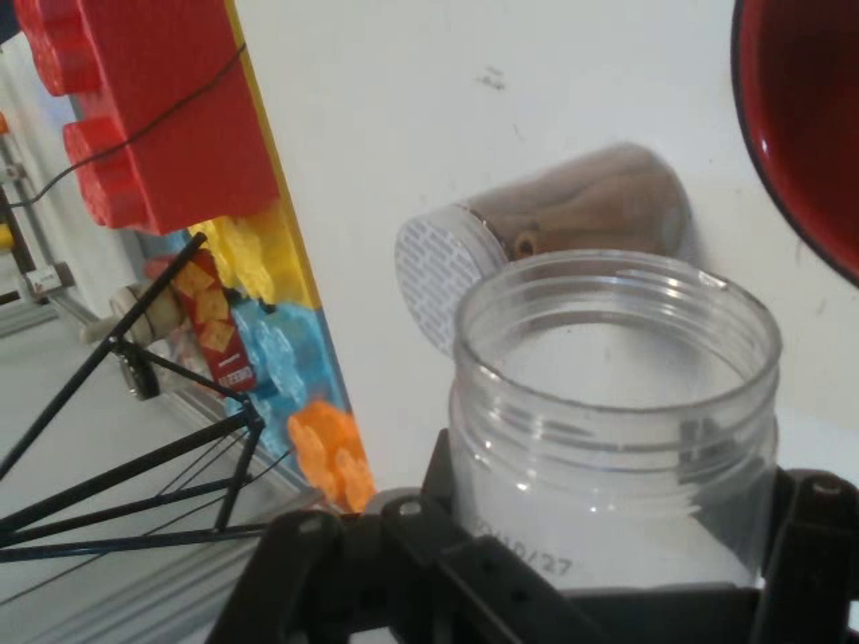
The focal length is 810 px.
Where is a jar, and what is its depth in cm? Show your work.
Pixel: (615, 197)
Endpoints: (404, 298), (675, 175)
Size in the image = √((675 − 404)² + (298 − 175)²) = 298 px
True size ≈ 13.1 cm
Depth = focal length × true size / size in the image = 810 × 13.1 / 298 = 35.6 cm
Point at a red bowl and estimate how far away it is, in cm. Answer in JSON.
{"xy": [795, 47], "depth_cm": 25.7}
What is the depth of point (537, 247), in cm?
32.1
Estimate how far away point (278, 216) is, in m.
0.954
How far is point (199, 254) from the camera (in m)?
1.106
